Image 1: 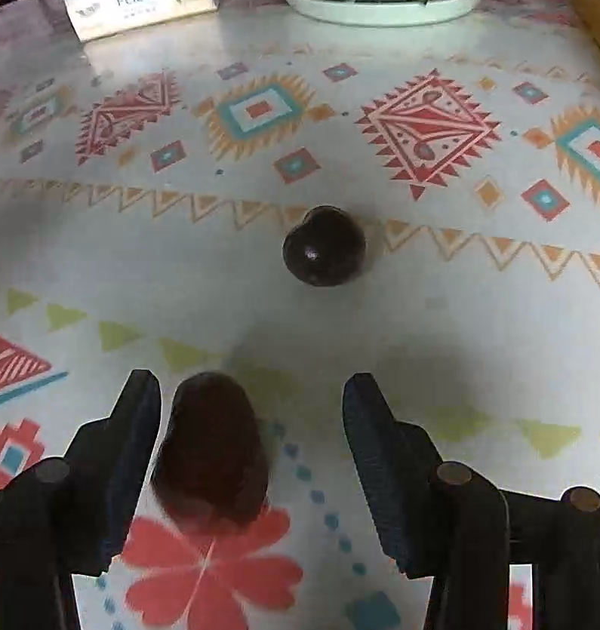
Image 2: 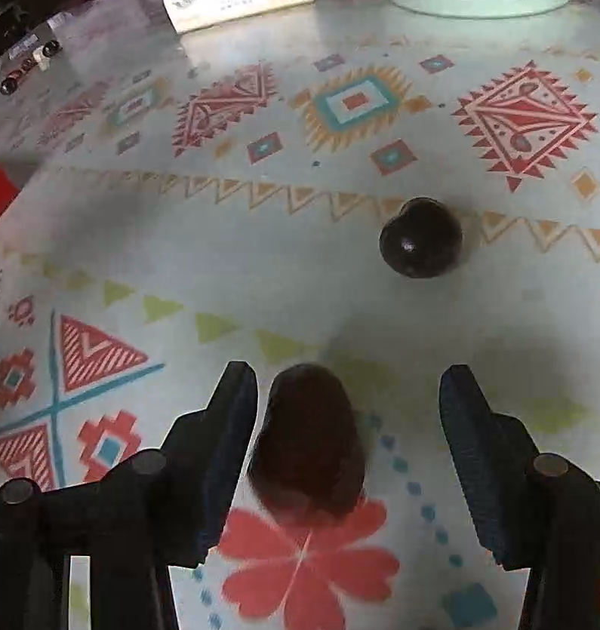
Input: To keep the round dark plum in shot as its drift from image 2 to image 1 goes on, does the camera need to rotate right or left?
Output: Left
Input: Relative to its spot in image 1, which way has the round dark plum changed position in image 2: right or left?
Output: Right
